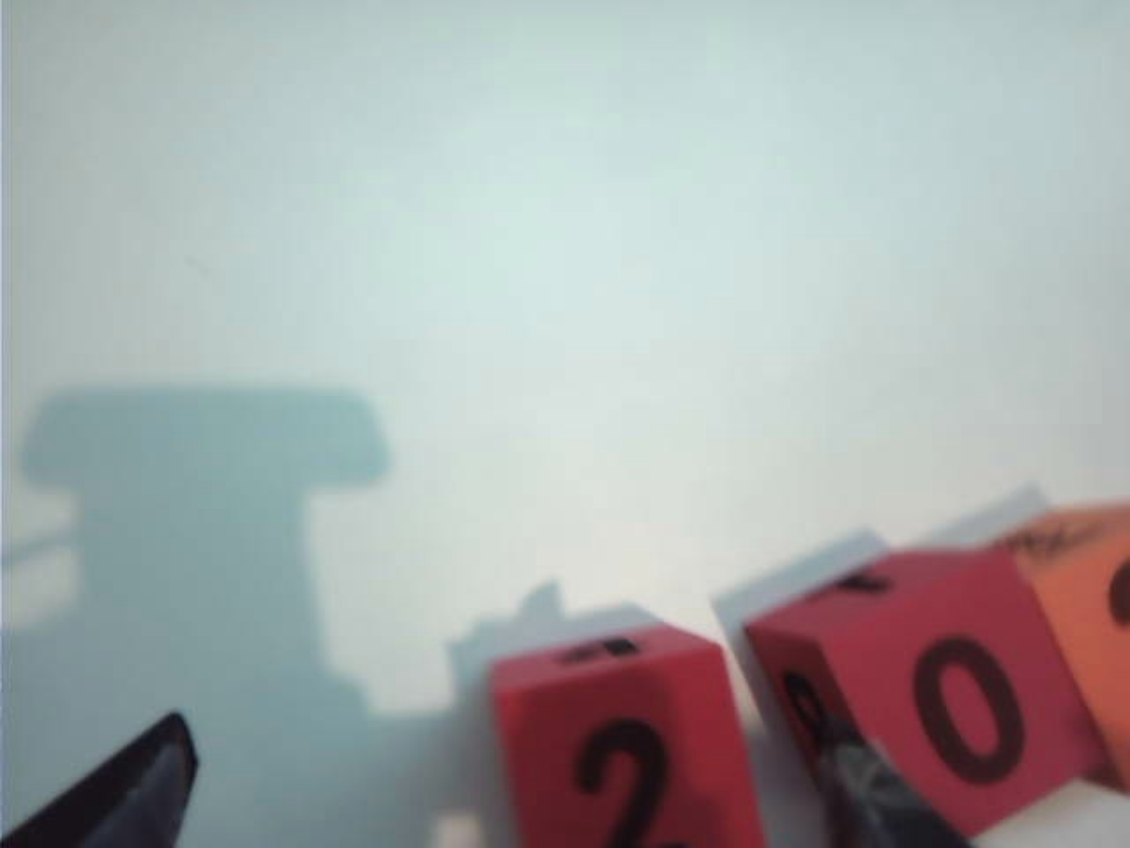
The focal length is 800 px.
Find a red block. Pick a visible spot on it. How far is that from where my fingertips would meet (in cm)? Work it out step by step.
Where the fingertips would meet: at (501, 747), depth ≈ 9.5 cm
Red block: at (618, 725), depth ≈ 16.3 cm
Forward = object depth − fingertip depth = 16.3 − 9.5 = 6.8 cm
Right of the fingertips ≈ 1.7 cm
Down from the fingertips ≈ 2.3 cm
Distance = √(forward² + right² + down²) = √(6.8² + 1.7² + 2.3²) = 7.4 cm
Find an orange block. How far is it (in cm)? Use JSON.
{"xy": [1072, 552], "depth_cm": 18.5}
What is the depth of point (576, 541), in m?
0.22
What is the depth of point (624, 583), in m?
0.22
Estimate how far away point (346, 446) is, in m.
0.21
